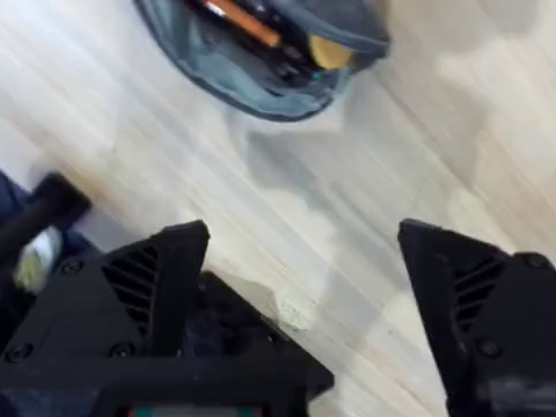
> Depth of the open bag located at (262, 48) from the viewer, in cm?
30 cm
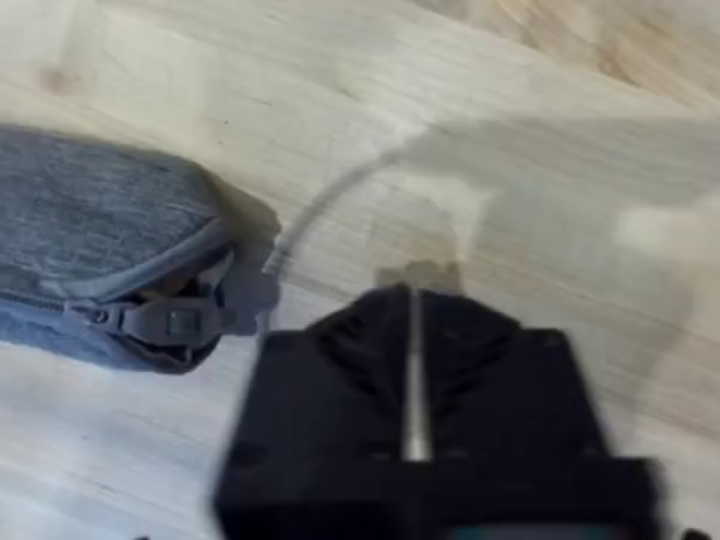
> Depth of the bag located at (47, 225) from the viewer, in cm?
21 cm
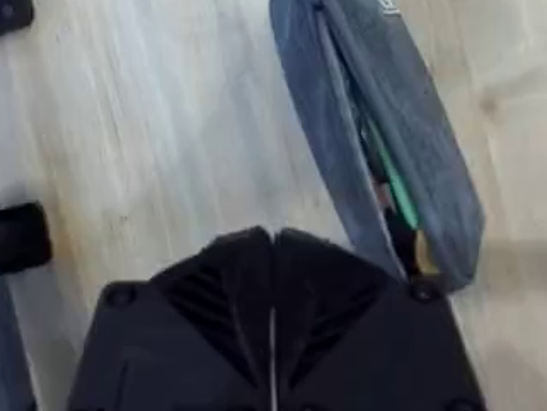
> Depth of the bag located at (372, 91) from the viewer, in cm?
34 cm
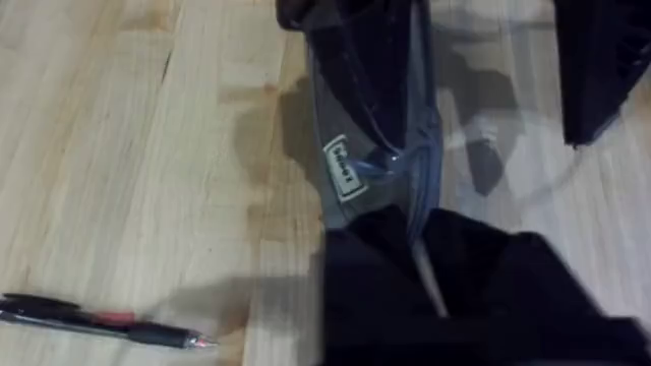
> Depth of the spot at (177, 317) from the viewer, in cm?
23 cm
